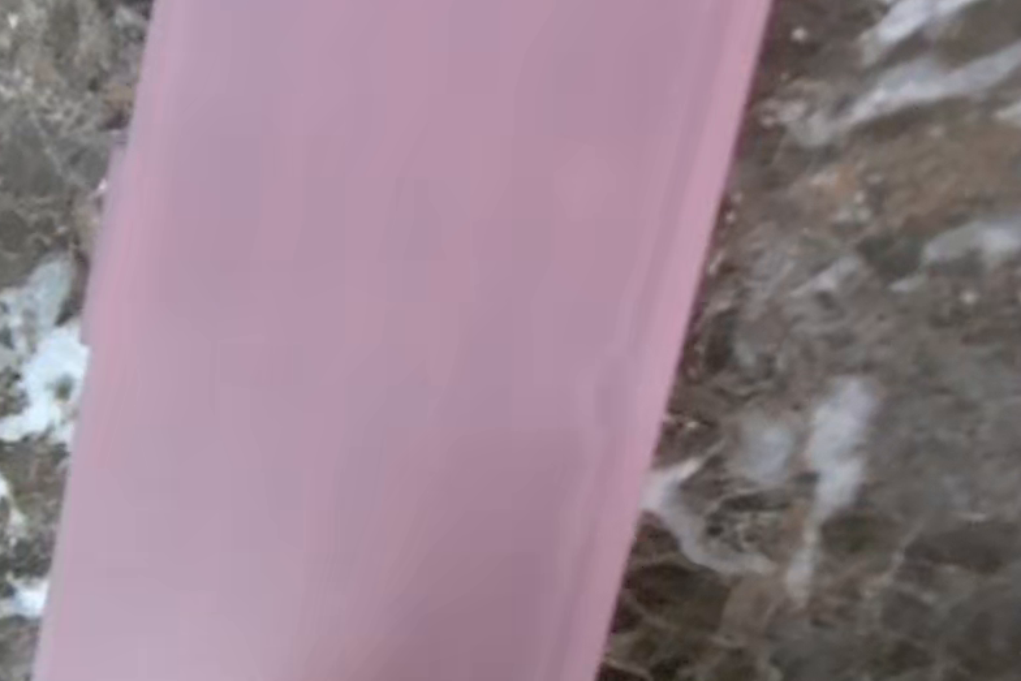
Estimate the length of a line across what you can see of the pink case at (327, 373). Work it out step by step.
True span ≈ 8.6 cm
Opposite edges: (85, 316), (652, 450)
Apparent span = sqrt((652 - 85)^2 + (450 - 316)^2) = 583 px
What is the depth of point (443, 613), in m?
0.12
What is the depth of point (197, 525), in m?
0.12
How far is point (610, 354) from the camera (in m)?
0.12
